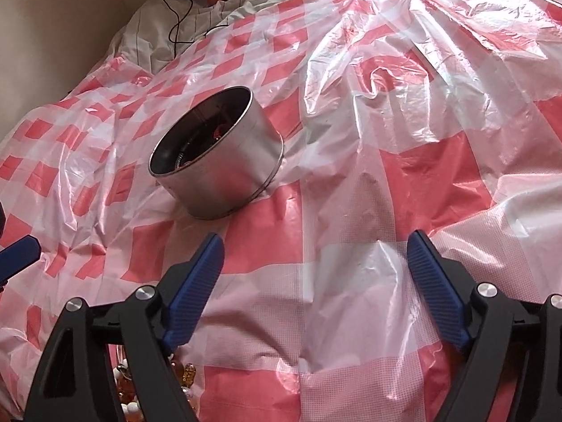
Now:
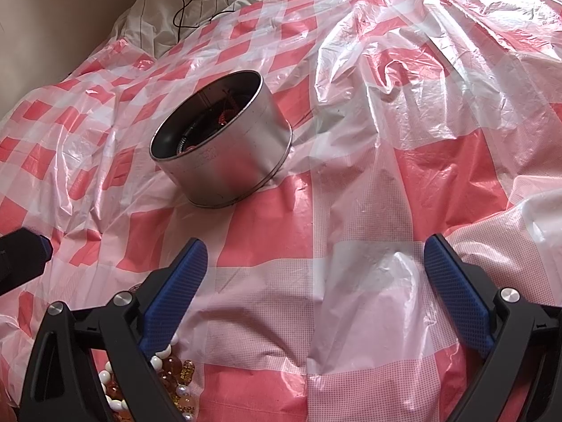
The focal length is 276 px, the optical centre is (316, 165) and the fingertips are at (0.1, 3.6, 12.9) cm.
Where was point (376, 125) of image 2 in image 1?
[360, 131]
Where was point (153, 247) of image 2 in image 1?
[155, 258]
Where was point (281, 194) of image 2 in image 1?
[273, 204]
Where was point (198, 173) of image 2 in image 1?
[196, 187]
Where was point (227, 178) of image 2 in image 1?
[223, 191]
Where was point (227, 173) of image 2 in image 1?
[222, 185]
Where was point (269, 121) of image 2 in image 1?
[260, 134]
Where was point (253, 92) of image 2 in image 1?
[244, 106]
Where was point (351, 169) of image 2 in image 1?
[336, 176]
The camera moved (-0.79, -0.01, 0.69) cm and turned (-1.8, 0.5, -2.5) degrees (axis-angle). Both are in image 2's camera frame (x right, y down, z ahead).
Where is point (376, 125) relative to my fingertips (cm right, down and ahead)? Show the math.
Same point in image 1: (360, 131)
Lens distortion: small
With the camera's turn undone = (360, 131) rotated by (1.8, -0.5, 2.5) degrees = (359, 124)
Shift in x = 359 - 376 = -17 px
Pixels from centre = 359 - 316 = 43 px
Depth = (focal length * move right - pixels from centre * move ahead) / shift = (276 * (-0.79) - 43 * 0.69) / (-17) = (-218.04 - 29.67) / (-17) = -247.71 / (-17) = 14.6 cm
Right of the camera ~ 3.3 cm
Down from the camera ~ -2.2 cm
Offset = (right, down, depth) - fingertips = (3.3, -2.2, 14.6) - (0.1, 3.6, 12.9) = (3.2, -5.8, 1.7) cm
Is that point where the fingertips would close? no
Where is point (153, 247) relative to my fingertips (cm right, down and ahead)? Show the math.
Same point in image 1: (155, 258)
Lens distortion: too large to triangulate
Depth by eye ~ 16.7 cm
Right of the camera ~ -11.7 cm
Down from the camera ~ 5.8 cm
Offset = (right, down, depth) - fingertips = (-11.7, 5.8, 16.7) - (0.1, 3.6, 12.9) = (-11.8, 2.2, 3.8) cm
Is that point where the fingertips would close? no
